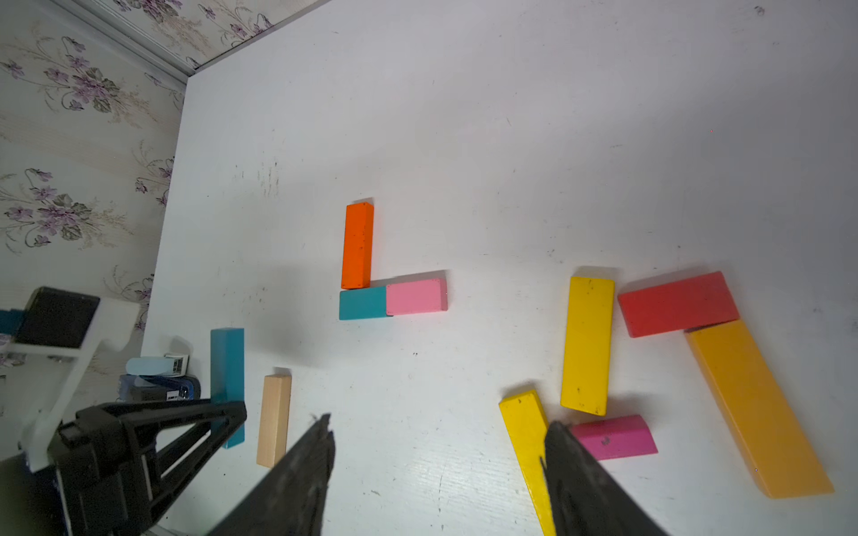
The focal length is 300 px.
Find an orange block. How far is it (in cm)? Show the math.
Location: (359, 213)
Endpoints: (355, 288), (360, 203)
Span in the image = sqrt((360 - 355)**2 + (288 - 203)**2) = 85 px
Actual span ~ 8.8 cm
Depth = focal length * actual span / span in the image = 300 * 8.8 / 85 = 31.1 cm
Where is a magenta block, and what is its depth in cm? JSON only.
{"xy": [612, 438], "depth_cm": 19.4}
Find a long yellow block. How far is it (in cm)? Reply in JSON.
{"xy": [591, 293], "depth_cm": 22.4}
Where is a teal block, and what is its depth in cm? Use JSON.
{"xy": [362, 302], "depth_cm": 30.6}
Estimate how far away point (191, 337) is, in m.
0.438
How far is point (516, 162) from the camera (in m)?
0.280
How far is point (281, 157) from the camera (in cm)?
42.2
